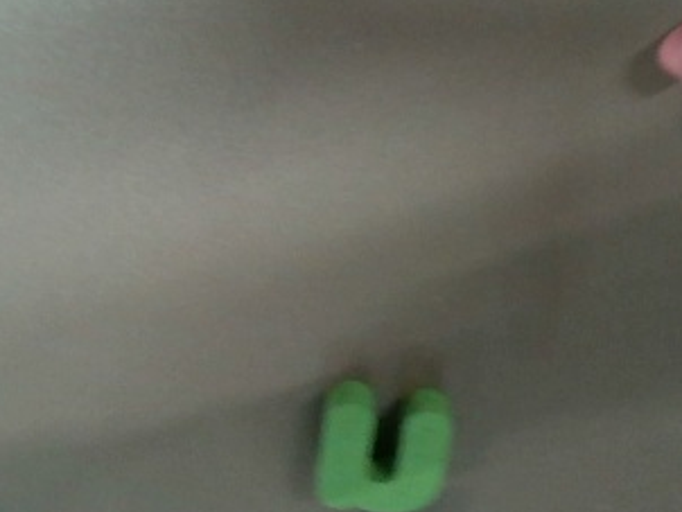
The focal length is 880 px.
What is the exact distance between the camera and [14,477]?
175 millimetres

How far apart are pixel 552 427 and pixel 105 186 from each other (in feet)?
0.31

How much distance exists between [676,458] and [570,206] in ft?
0.20

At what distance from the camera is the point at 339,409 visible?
161mm

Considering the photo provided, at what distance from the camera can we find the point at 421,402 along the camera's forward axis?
16.4cm

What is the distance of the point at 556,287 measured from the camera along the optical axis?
159 mm

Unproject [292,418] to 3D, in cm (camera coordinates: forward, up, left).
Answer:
(16.9, -3.1, 0.9)

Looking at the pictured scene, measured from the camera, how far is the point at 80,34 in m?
0.14

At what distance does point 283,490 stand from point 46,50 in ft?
0.31

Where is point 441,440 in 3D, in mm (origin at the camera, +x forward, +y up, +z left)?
(163, -34, -19)

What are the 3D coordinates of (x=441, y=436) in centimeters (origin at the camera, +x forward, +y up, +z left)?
(16.2, -3.3, -1.9)

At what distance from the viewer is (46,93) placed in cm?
14.5

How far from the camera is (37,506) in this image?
17.7 centimetres

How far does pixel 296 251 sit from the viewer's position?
0.512 ft

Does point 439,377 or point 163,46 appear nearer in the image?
point 163,46

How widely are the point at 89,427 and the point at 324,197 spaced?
0.211 feet

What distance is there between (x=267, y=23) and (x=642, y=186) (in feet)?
0.23

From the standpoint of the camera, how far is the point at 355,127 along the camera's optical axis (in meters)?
0.15

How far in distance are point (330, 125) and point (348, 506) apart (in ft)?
0.24

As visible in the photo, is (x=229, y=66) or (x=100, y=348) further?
(x=100, y=348)

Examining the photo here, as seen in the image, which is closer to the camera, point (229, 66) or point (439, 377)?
point (229, 66)
